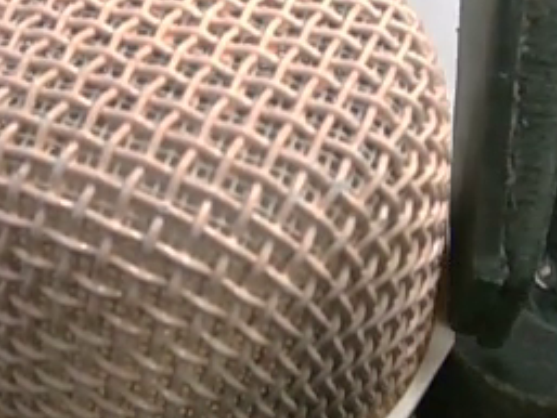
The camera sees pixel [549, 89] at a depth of 6.8 centimetres.
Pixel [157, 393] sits 5.9 centimetres from the camera.
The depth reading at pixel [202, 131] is 5.4 centimetres.
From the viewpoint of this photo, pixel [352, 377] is 6.7 centimetres away.
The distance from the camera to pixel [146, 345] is 5.7 centimetres.
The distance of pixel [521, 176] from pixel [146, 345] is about 3.4 centimetres.
